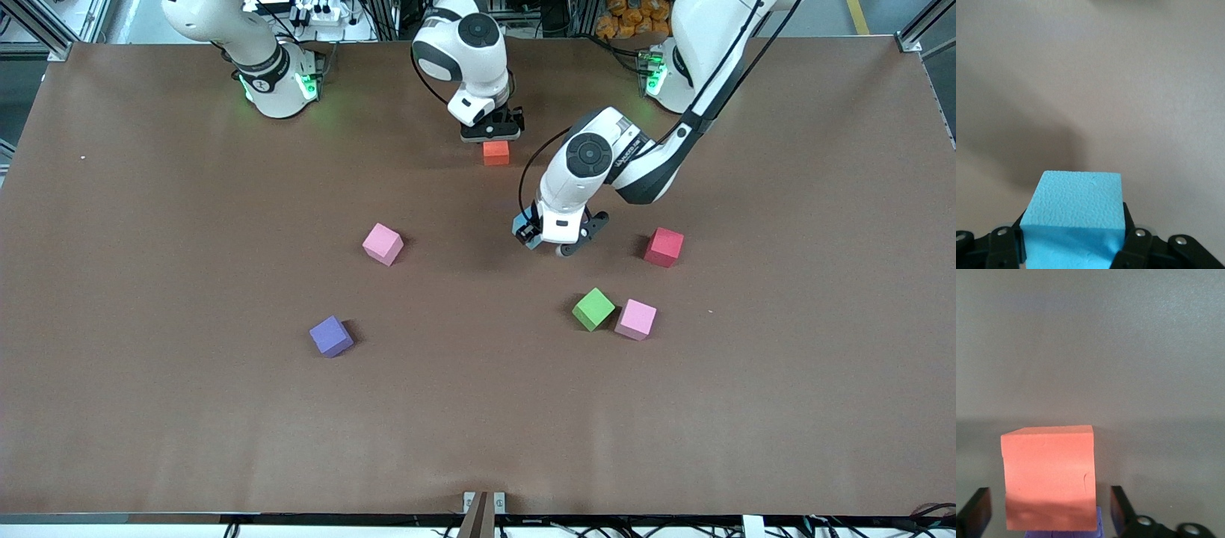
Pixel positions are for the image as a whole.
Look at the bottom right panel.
**Question:** Would you say the end effector should go up or down, in its camera view, to point directly at the orange block @ x=1048, y=478?
**Answer:** up

